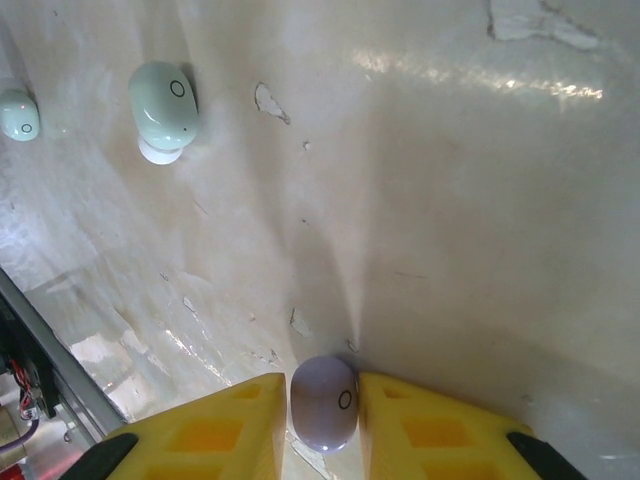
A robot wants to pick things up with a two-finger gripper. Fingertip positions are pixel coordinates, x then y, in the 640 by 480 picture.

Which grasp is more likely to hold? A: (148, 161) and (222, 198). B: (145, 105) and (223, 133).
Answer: B

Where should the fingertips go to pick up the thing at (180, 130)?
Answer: [[124, 89], [253, 154]]

